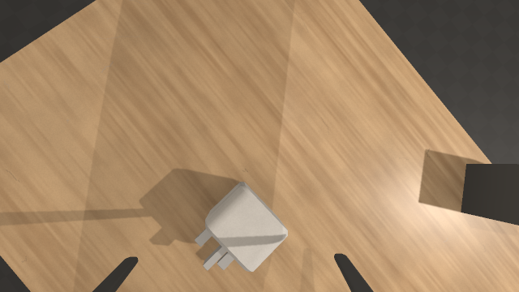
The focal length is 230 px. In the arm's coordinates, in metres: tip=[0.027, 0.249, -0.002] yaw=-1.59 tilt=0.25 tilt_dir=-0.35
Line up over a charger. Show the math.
Charger: pixel (242, 229)
Spot straight below the gripper: (236, 248)
Error right in the picture ≈ 0.004 m
Error up in the picture ≈ 0.010 m
Picture right, in the arm's axes = (cos(yaw), sin(yaw)) = (cos(-1.59), sin(-1.59)) = (-0.019, -1.000)
Picture up, in the arm's axes = (-sin(yaw), cos(yaw)) = (1.000, -0.019)
Move = error right × picture right + error up × picture up = 0.004 × (-0.019, -1.000) + 0.010 × (1.000, -0.019) = (0.010, -0.004) m
New position = tip + move = (0.027, 0.249) + (0.010, -0.004) = (0.037, 0.245) m
Length of the move = √(0.010² + (-0.004)²) = 0.011 m
Lined up to begin with (within 0.02 m)? 0.011 < 0.02, so yes
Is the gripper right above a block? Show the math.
Block: pixel (492, 191)
Spot straight below the gripper: (236, 248)
Error right in the picture ≈ 0.188 m
Error up in the picture ≈ 0.025 m
Picture right, in the arm's axes = (cos(yaw), sin(yaw)) = (cos(-1.59), sin(-1.59)) = (-0.019, -1.000)
Picture up, in the arm's axes = (-sin(yaw), cos(yaw)) = (1.000, -0.019)
Move = error right × picture right + error up × picture up = 0.188 × (-0.019, -1.000) + 0.025 × (1.000, -0.019) = (0.021, -0.188) m
New position = tip + move = (0.027, 0.249) + (0.021, -0.188) = (0.048, 0.061) m
Length of the move = √(0.021² + (-0.188)²) = 0.189 m
Lined up (within 0.02 m)? 0.189 ≥ 0.02, so no
